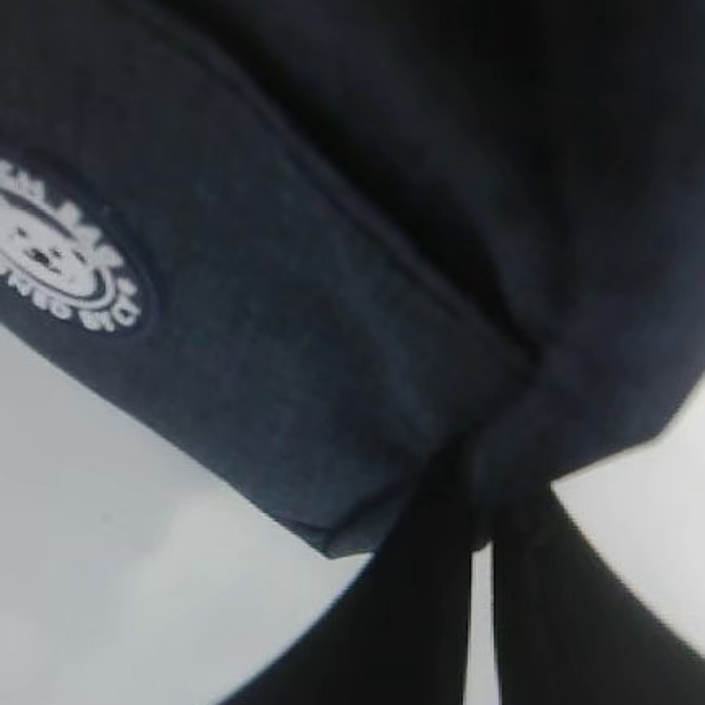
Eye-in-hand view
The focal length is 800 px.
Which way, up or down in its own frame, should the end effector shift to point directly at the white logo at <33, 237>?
Up.
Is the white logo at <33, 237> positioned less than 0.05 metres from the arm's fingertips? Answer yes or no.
No.
